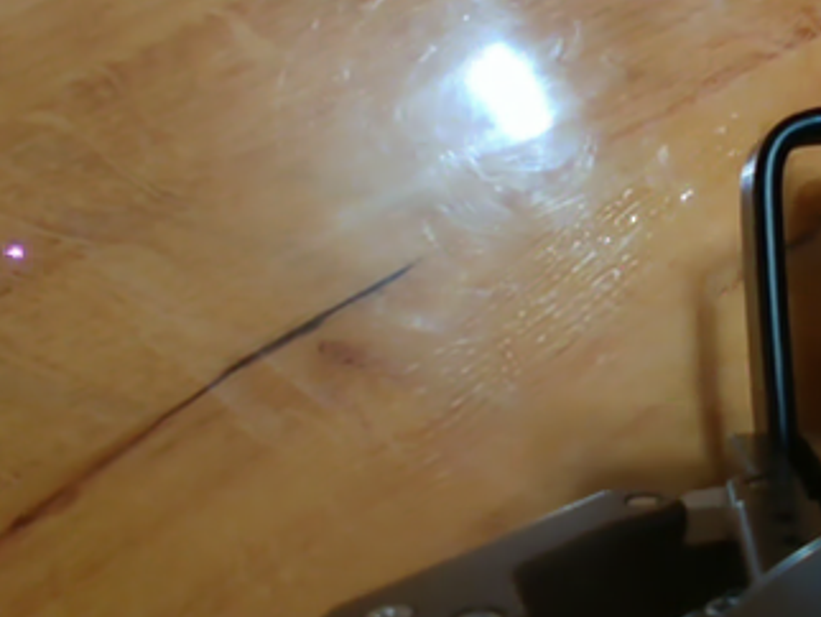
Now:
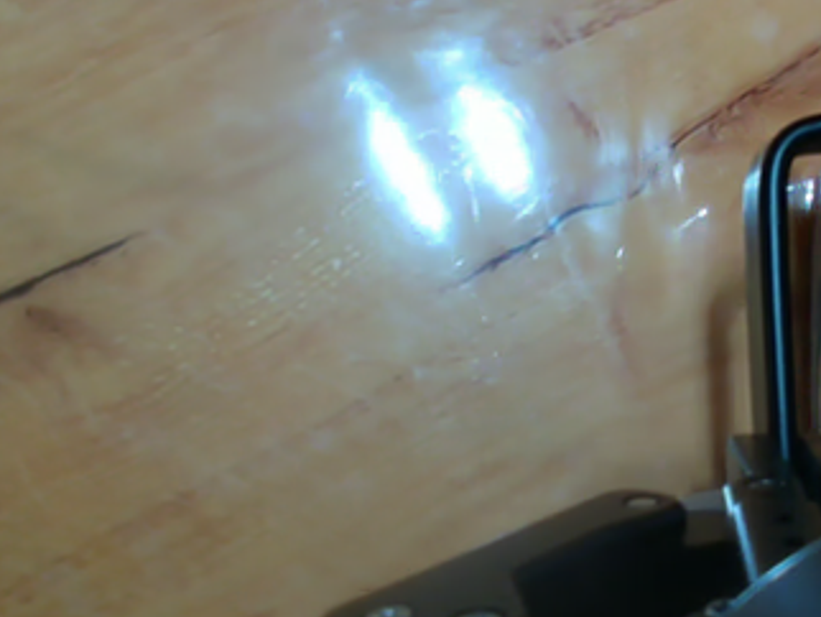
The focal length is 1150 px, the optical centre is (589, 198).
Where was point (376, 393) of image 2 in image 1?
[668, 399]
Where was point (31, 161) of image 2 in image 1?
[305, 197]
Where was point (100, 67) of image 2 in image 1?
[361, 97]
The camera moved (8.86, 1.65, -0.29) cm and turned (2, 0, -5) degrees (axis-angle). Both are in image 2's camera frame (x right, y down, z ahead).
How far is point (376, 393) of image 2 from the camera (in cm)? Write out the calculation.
Match in image 1: (668, 399)
Lens distortion: small
Without the rotation = (668, 399) rotated by (-2, 0, 5) degrees = (649, 447)
Parallax in x = 649 - 376 = 273 px
Pixels from centre = 649 - 589 = 60 px
Depth = (focal length * move right - pixels from centre * move ahead) / parallax = (1150 * 8.86 - 60 * (-0.29)) / 273 = (10189 - (-17.4)) / 273 = 10206.4 / 273 = 37.4 cm
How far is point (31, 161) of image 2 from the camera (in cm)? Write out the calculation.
Match in image 1: (305, 197)
Lens distortion: small
Without the rotation = (305, 197) rotated by (-2, 0, 5) degrees = (304, 212)
Parallax in x = 304 - 31 = 273 px
Pixels from centre = 304 - 589 = -285 px
Depth = (focal length * move right - pixels from centre * move ahead) / parallax = (1150 * 8.86 - (-285) * (-0.29)) / 273 = (10189 - 82.65) / 273 = 10106.35 / 273 = 37.0 cm
